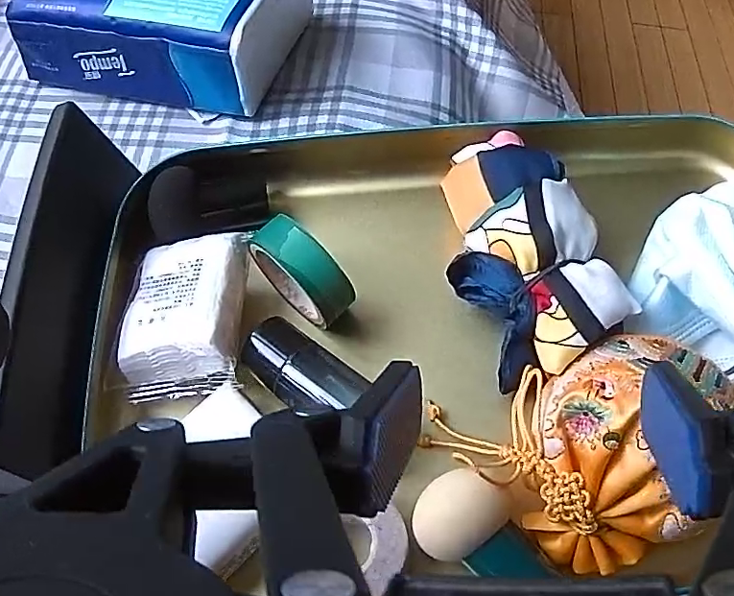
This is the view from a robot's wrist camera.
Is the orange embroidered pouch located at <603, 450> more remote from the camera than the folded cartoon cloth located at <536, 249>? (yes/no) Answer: No
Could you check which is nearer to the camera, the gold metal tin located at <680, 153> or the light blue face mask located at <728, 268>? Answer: The light blue face mask
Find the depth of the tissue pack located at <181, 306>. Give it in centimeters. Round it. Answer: 28cm
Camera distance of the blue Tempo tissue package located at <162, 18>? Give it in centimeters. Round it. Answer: 33cm
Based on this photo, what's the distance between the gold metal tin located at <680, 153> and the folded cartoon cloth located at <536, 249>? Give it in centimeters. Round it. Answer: 11cm
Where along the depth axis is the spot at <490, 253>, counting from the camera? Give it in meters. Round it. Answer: 0.28m
